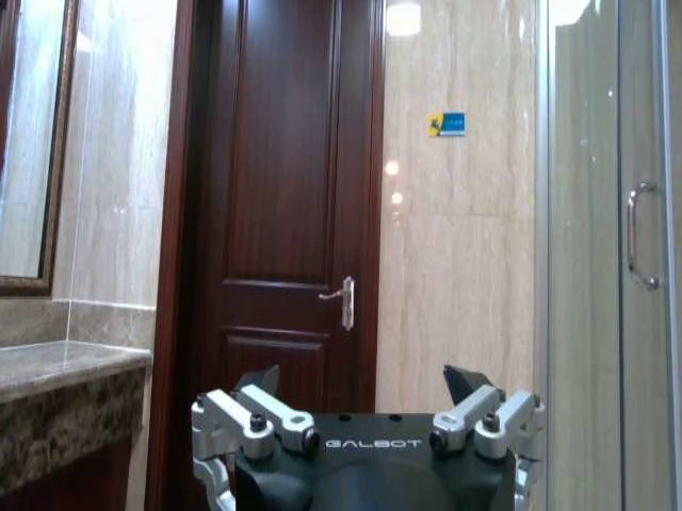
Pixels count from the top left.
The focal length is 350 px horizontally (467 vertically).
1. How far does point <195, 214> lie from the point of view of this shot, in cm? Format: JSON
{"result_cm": 139}
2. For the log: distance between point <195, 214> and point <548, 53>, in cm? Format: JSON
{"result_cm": 135}
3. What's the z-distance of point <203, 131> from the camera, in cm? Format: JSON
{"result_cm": 142}
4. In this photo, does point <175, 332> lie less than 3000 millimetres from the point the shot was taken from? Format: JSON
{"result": true}
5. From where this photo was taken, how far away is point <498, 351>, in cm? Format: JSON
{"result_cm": 111}
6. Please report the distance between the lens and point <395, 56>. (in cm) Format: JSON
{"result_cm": 125}
